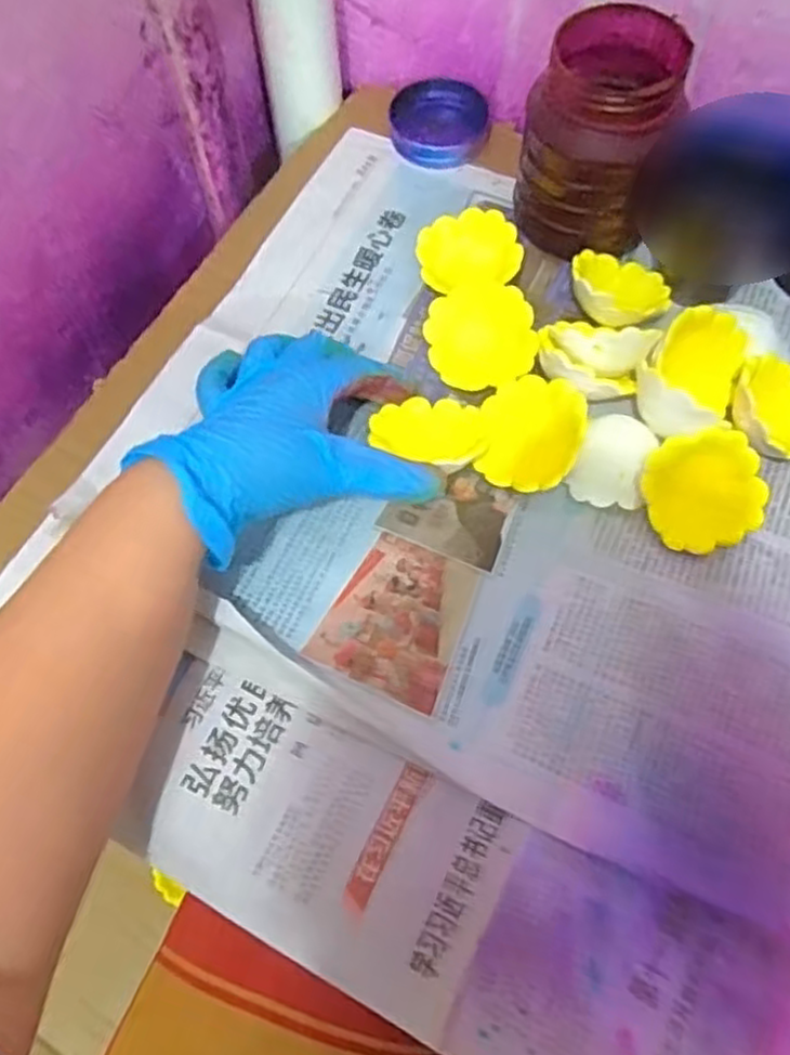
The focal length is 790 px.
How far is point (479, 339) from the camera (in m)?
0.419
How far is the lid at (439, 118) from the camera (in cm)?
51.5
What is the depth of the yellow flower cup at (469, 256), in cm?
45.9
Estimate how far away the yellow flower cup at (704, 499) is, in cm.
38.8
